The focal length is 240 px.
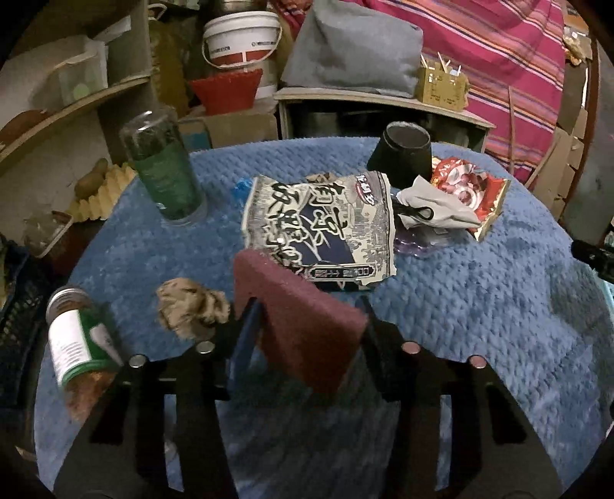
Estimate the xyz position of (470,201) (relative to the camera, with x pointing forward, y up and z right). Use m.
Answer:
(0.223, 0.049, 0.188)

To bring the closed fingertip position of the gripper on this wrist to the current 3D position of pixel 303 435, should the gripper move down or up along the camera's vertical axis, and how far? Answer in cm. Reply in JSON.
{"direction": "down", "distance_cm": 7.2}

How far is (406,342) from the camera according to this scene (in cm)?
7.8

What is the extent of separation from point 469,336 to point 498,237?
14.7cm

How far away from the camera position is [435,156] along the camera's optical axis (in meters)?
0.307

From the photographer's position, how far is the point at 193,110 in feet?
2.242

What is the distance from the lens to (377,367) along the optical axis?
0.076 meters

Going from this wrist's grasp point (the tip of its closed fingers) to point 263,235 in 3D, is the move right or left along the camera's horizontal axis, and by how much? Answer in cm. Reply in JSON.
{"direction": "left", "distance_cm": 3.0}

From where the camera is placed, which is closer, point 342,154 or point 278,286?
point 278,286

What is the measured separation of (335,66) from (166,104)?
1.915 ft

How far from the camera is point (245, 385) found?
0.124 m

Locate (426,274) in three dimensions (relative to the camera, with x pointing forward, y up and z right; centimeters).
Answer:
(18.3, -2.5, 10.2)

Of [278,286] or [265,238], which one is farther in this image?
[265,238]

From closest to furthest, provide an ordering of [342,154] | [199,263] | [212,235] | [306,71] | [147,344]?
[147,344]
[199,263]
[212,235]
[342,154]
[306,71]

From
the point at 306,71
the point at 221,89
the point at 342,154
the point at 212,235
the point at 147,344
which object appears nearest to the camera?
the point at 147,344

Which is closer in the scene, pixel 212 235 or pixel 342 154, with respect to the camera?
pixel 212 235

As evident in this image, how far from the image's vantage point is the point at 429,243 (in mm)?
205

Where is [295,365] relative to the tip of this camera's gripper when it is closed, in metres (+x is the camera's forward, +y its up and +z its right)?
(-0.011, -0.033, -0.006)

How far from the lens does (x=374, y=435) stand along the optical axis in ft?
0.322

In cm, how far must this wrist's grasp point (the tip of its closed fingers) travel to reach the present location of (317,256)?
4.4

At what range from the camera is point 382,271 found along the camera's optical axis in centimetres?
17.5

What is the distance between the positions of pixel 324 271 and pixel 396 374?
0.104 m

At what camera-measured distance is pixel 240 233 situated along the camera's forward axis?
0.223 metres

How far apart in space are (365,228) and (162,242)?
0.200 meters

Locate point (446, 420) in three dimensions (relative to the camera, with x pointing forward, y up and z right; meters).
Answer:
(0.096, -0.109, 0.086)

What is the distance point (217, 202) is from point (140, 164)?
107 mm

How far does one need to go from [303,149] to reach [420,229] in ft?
0.698
